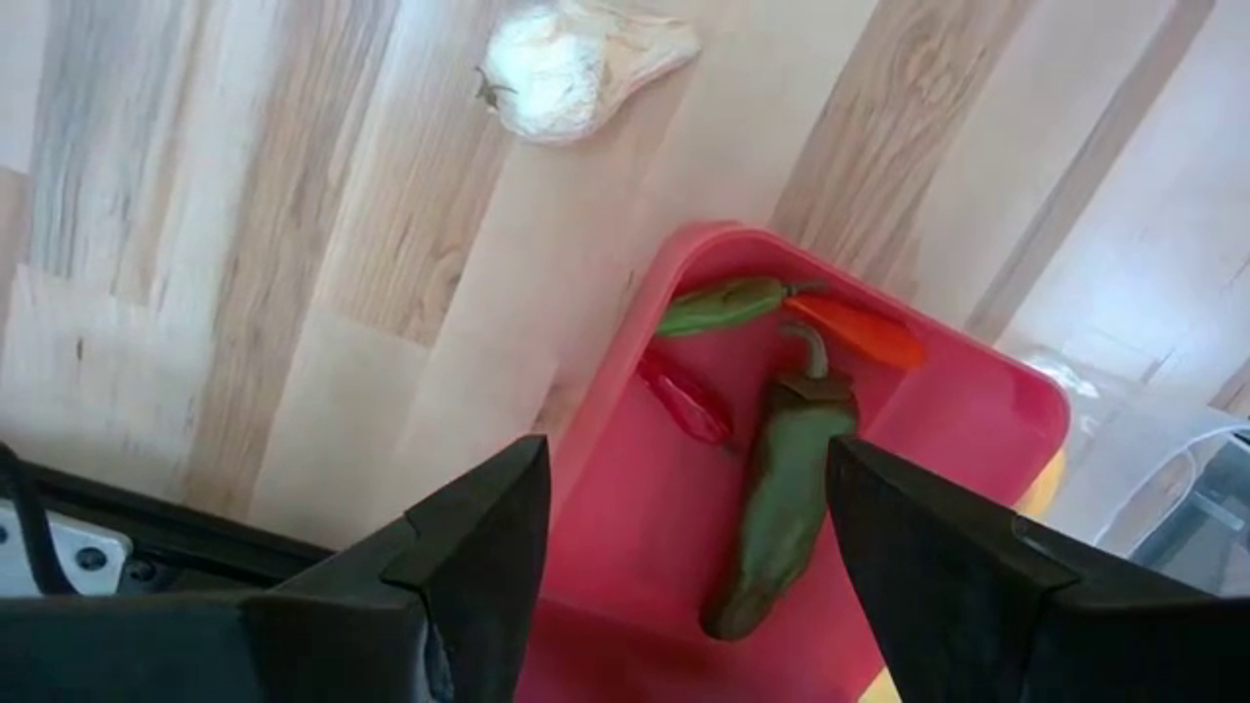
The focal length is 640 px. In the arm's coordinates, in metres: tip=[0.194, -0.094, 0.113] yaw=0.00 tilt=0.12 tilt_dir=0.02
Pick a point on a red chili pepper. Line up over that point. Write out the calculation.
Red chili pepper: pixel (696, 409)
Where the gripper would land: (640, 344)
Error right in the picture ≈ 0.026 m
Error up in the picture ≈ -0.041 m
Picture right, in the arm's axes = (cos(yaw), sin(yaw)) = (cos(0.00), sin(0.00)) = (1.000, 0.000)
Picture up, in the arm's axes = (-sin(yaw), cos(yaw)) = (0.000, 1.000)
Move = error right × picture right + error up × picture up = 0.026 × (1.000, 0.000) + (-0.041) × (0.000, 1.000) = (0.026, -0.041) m
Goal = tip + move = (0.194, -0.094) + (0.026, -0.041) = (0.220, -0.135) m
Distance to move = √(0.026² + (-0.041)²) = 0.049 m
Lined up before moving (within 0.02 m)? 0.049 ≥ 0.02, so no
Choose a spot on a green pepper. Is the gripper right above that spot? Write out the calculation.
Green pepper: pixel (809, 403)
Where the gripper would land: (640, 344)
Error right in the picture ≈ 0.059 m
Error up in the picture ≈ -0.030 m
Picture right, in the arm's axes = (cos(yaw), sin(yaw)) = (cos(0.00), sin(0.00)) = (1.000, 0.000)
Picture up, in the arm's axes = (-sin(yaw), cos(yaw)) = (0.000, 1.000)
Move = error right × picture right + error up × picture up = 0.059 × (1.000, 0.000) + (-0.030) × (0.000, 1.000) = (0.059, -0.030) m
Goal = tip + move = (0.194, -0.094) + (0.059, -0.030) = (0.253, -0.124) m
Distance to move = √(0.059² + (-0.030)²) = 0.066 m
Lined up (within 0.02 m)? 0.066 ≥ 0.02, so no
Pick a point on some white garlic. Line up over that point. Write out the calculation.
White garlic: pixel (579, 51)
Where the gripper would land: (640, 344)
Error right in the picture ≈ -0.014 m
Error up in the picture ≈ 0.075 m
Picture right, in the arm's axes = (cos(yaw), sin(yaw)) = (cos(0.00), sin(0.00)) = (1.000, 0.000)
Picture up, in the arm's axes = (-sin(yaw), cos(yaw)) = (0.000, 1.000)
Move = error right × picture right + error up × picture up = -0.014 × (1.000, 0.000) + 0.075 × (0.000, 1.000) = (-0.014, 0.075) m
Goal = tip + move = (0.194, -0.094) + (-0.014, 0.075) = (0.180, -0.019) m
Distance to move = √((-0.014)² + 0.075²) = 0.076 m
Lined up before moving (within 0.02 m)? 0.076 ≥ 0.02, so no
